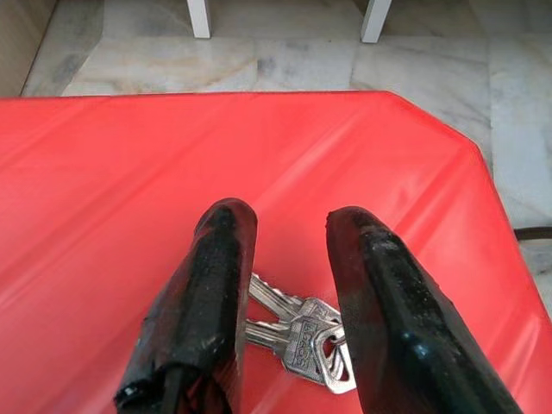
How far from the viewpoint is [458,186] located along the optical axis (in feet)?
0.487

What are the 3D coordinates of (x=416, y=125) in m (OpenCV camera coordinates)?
(0.067, -0.036, 0.164)

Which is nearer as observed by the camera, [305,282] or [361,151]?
[305,282]

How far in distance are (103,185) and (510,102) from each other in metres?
0.901

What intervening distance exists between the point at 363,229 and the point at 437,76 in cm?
86.2

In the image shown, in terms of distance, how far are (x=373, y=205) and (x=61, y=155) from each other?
130 millimetres

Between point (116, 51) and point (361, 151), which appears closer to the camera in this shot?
point (361, 151)

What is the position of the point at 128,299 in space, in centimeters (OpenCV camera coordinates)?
(-4.9, 3.3, 11.7)

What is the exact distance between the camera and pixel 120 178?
0.140 m

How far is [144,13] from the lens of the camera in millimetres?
865

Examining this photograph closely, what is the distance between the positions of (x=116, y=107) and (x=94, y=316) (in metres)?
0.094

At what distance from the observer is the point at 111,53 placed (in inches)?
31.53

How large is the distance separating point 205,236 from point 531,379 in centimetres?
11.8

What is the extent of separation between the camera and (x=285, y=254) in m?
0.128

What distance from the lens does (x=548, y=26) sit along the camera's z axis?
2.907 feet

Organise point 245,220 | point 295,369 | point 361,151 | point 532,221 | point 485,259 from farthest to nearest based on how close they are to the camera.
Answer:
1. point 532,221
2. point 361,151
3. point 485,259
4. point 295,369
5. point 245,220

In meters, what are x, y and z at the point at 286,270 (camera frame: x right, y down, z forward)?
(0.005, 0.024, 0.124)

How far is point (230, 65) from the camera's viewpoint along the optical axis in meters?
0.792

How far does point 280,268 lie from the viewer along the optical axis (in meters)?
0.124

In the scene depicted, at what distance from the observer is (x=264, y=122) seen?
0.525 ft

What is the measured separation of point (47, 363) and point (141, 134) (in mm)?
92

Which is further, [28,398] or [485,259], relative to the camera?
[485,259]

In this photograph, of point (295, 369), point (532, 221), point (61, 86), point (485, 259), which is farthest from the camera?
point (61, 86)
